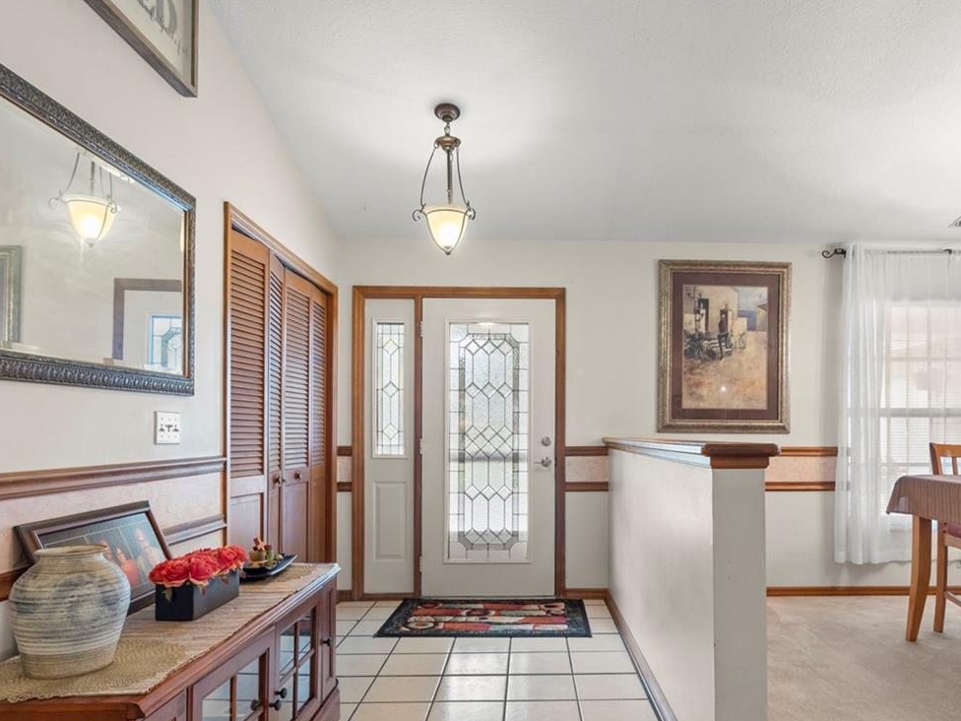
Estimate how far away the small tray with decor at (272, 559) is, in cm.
226.4
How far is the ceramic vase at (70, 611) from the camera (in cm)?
130.1
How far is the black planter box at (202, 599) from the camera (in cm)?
174.5
